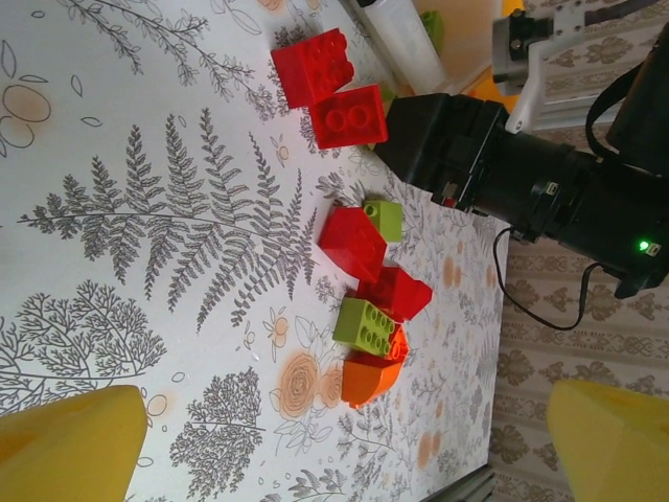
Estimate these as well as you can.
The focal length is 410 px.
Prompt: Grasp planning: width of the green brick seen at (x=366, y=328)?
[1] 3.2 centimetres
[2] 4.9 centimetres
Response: 1

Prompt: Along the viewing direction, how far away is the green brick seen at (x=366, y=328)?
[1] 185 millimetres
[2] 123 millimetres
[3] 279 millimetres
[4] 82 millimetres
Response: 3

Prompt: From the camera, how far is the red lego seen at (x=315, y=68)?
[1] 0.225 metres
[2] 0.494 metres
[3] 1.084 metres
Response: 1

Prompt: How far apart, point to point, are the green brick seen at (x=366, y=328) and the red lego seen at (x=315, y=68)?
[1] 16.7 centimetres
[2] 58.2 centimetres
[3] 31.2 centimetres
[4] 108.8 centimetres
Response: 1

